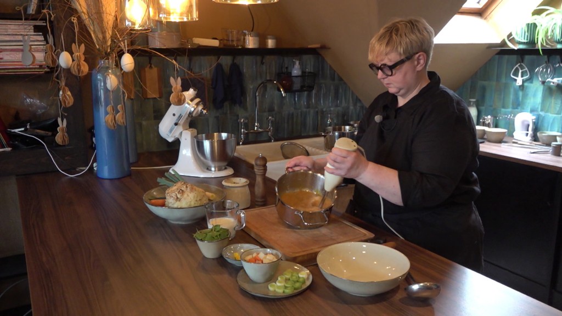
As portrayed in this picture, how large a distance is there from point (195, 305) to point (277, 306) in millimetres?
199

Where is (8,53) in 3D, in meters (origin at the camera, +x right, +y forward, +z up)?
(-1.27, 2.23, 0.49)

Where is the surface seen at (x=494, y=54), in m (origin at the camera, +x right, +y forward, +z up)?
(1.51, 3.41, 0.74)

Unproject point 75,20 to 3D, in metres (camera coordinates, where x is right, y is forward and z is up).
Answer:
(-0.89, 2.07, 0.59)

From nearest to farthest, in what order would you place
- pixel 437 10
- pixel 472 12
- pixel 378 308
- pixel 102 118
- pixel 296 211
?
pixel 378 308, pixel 296 211, pixel 102 118, pixel 437 10, pixel 472 12

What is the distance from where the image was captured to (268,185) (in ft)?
7.12

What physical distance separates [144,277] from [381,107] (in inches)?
42.2

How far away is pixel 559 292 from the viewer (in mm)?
2668

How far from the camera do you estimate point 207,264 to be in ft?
4.52

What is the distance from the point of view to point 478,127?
131 inches

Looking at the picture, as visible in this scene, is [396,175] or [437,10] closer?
[396,175]

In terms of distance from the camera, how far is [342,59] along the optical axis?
10.6 feet

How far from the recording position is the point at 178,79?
78.4 inches

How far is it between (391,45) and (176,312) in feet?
3.51

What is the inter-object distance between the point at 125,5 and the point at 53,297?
4.25 feet

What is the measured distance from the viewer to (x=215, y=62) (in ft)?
9.76

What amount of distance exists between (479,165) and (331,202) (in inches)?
68.2

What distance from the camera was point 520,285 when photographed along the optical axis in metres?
2.86

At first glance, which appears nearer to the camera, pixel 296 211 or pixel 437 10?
pixel 296 211

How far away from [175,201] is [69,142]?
1123 millimetres

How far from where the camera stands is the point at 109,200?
1.96 m

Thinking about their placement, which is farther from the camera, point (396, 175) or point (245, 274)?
point (396, 175)

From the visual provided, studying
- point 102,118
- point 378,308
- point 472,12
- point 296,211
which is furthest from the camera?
point 472,12
